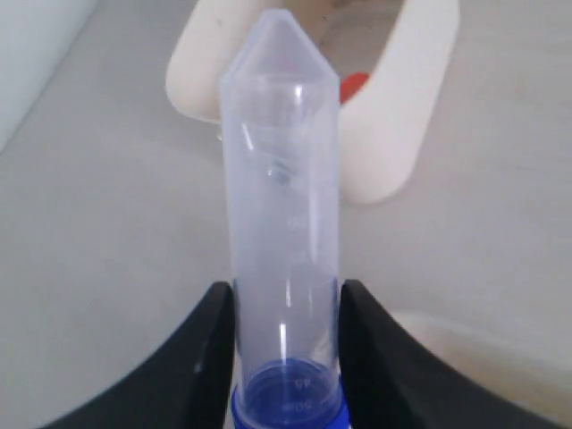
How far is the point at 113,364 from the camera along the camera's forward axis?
416mm

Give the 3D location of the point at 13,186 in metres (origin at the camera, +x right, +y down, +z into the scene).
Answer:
(-0.380, -0.013, 0.624)

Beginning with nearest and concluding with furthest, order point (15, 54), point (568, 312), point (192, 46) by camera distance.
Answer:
point (568, 312), point (192, 46), point (15, 54)

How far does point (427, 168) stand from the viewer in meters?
0.36

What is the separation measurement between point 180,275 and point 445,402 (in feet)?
1.27

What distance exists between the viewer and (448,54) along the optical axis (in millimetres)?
396

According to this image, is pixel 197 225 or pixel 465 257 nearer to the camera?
pixel 465 257

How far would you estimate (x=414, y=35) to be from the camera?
0.953 feet

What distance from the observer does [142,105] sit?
0.57 m

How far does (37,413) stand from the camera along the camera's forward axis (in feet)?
1.41

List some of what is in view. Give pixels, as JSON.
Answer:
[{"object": "blue-capped tube", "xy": [284, 179]}]

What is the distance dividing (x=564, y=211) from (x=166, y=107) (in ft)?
1.43

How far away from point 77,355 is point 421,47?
41.9 cm

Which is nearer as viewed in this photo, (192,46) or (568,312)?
(568,312)

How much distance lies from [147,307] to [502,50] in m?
0.40

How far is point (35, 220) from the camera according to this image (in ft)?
1.86

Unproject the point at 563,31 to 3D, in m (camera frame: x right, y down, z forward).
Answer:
(0.229, -0.135, 0.365)

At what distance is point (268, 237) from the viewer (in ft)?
0.34
